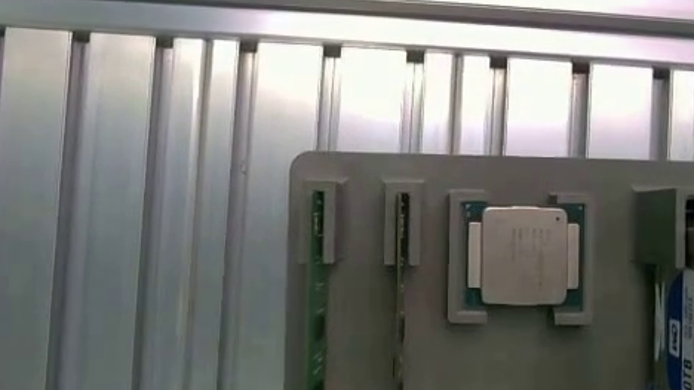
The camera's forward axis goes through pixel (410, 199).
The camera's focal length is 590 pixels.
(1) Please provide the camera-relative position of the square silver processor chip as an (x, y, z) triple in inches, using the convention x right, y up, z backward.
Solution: 1.9, -0.7, -10.0
